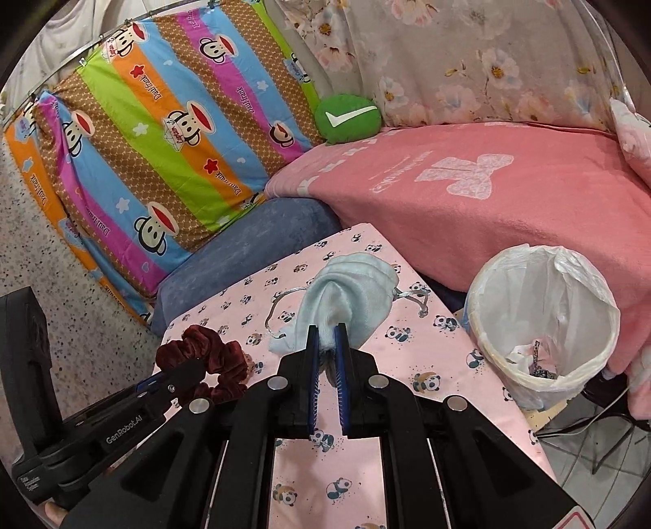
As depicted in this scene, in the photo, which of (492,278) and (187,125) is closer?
(492,278)

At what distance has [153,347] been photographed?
2.662ft

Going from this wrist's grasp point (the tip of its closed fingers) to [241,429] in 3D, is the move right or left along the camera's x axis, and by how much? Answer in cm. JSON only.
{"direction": "left", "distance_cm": 2.4}

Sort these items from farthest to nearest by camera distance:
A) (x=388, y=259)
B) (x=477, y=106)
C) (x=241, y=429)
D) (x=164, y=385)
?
(x=477, y=106)
(x=388, y=259)
(x=164, y=385)
(x=241, y=429)

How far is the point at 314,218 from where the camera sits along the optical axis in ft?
2.916

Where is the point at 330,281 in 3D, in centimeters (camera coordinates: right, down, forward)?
(0.2, 0.4, 14.2)

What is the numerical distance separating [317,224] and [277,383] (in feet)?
2.780

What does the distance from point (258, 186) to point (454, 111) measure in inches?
37.99

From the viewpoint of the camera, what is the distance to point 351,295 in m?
0.140

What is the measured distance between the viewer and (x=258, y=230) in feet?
2.960

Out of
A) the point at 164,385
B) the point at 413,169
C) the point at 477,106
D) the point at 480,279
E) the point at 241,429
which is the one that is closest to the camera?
the point at 241,429

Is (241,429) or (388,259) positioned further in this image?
(388,259)

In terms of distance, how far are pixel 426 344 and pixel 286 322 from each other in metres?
0.250

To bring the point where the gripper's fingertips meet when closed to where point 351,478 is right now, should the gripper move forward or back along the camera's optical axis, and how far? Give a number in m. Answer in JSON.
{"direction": "forward", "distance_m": 0.084}

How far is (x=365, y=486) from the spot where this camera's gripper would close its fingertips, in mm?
211

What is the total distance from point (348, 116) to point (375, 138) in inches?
9.06

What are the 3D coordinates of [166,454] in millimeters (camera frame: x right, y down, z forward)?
(-44, 50, 45)

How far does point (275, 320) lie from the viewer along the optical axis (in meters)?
0.466

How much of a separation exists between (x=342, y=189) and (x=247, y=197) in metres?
0.561

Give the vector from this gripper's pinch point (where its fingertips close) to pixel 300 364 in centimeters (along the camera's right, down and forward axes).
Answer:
(-1.1, -0.4, -4.1)

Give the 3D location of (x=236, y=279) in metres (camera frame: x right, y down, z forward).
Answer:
(-0.282, 0.018, 0.756)

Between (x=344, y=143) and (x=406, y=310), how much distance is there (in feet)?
3.616

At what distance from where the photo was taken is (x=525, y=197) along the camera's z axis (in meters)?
0.367

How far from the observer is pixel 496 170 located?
472 mm

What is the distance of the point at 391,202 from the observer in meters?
0.583

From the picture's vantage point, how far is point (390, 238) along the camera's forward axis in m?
0.677

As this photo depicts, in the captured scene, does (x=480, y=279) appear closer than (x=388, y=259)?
Yes
